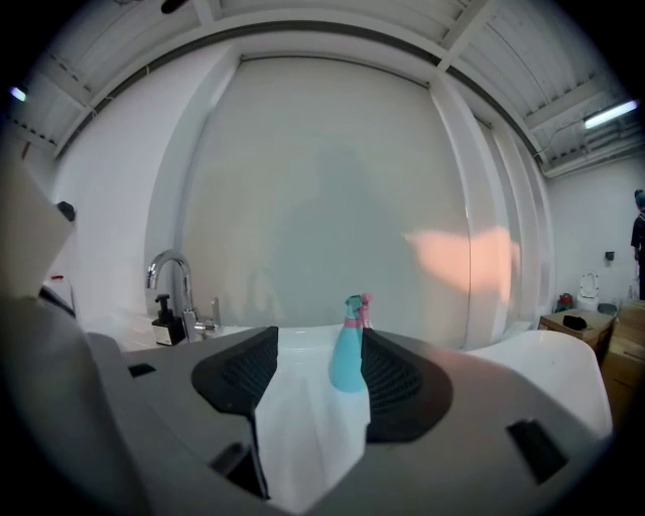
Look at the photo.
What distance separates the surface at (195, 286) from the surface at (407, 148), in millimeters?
1218 mm
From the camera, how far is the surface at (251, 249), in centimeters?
53.2 cm
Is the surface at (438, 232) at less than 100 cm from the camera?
yes
